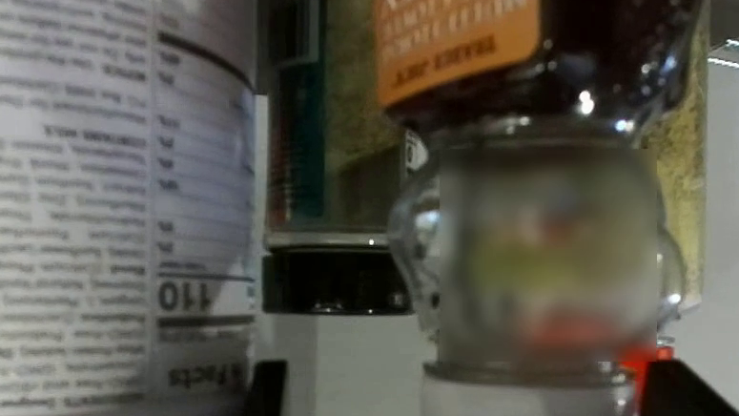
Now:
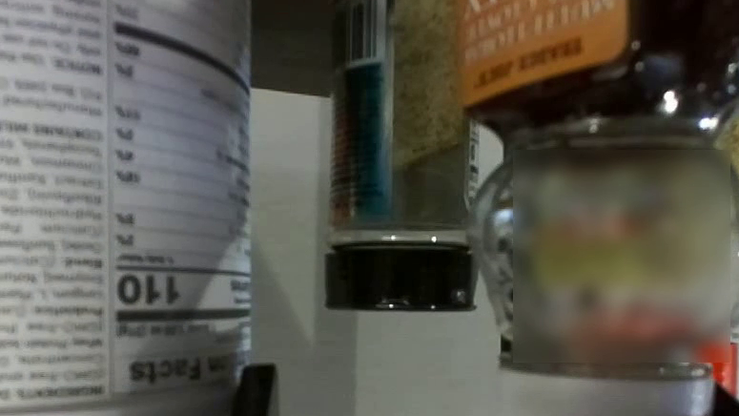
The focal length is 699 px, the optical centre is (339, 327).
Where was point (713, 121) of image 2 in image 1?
[630, 123]
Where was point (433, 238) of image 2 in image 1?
[370, 241]
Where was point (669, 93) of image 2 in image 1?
[585, 93]
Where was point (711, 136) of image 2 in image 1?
[629, 138]
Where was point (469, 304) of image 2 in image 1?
[407, 309]
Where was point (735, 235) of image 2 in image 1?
[653, 238]
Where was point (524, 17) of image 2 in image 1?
[439, 14]
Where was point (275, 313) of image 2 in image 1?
hidden
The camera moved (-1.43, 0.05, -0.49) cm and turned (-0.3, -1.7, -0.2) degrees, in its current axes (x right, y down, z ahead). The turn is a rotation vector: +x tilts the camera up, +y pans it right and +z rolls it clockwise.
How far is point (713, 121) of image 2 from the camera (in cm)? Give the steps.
Match in image 1: (630, 123)
Lens distortion: small
Without the rotation = (630, 123) rotated by (0.3, 1.7, 0.2) degrees = (656, 117)
Disparity in x = 656 − 713 = -57 px
Pixels from centre = 656 − 339 = 317 px
Depth = (focal length × move right − pixels from centre × move ahead) ÷ disparity = (699 × (-1.43) − 317 × (-0.49)) ÷ (-57) = (-999.57 − (-155.33)) ÷ (-57) = -844.24 ÷ (-57) = 14.8 cm
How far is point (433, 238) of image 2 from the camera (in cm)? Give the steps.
Match in image 1: (370, 241)
Lens distortion: small
Without the rotation = (370, 241) rotated by (0.3, 1.7, 0.2) degrees = (391, 237)
Disparity in x = 391 − 433 = -42 px
Pixels from centre = 391 − 339 = 52 px
Depth = (focal length × move right − pixels from centre × move ahead) ÷ disparity = (699 × (-1.43) − 52 × (-0.49)) ÷ (-42) = (-999.57 − (-25.48)) ÷ (-42) = -974.09 ÷ (-42) = 23.2 cm
